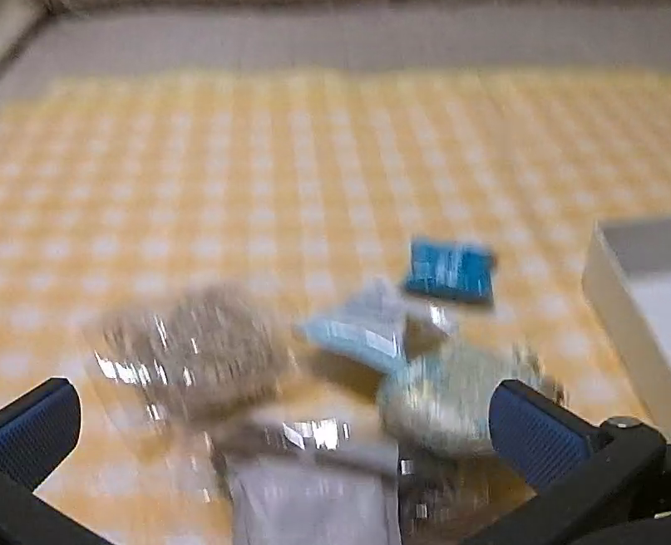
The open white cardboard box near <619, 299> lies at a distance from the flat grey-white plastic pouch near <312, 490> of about 22.9 cm.
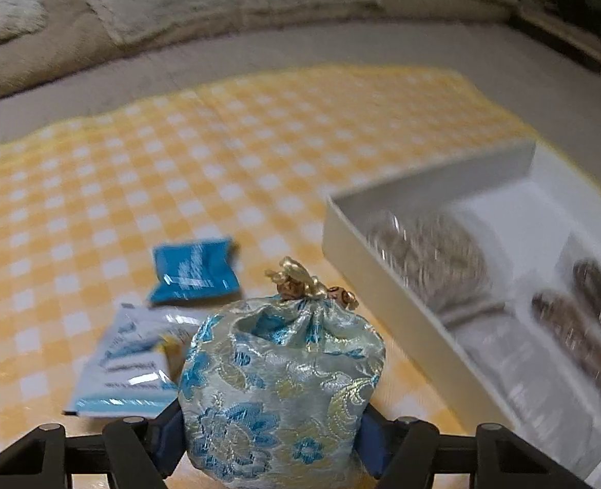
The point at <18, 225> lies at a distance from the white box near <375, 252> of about 31.0 cm.
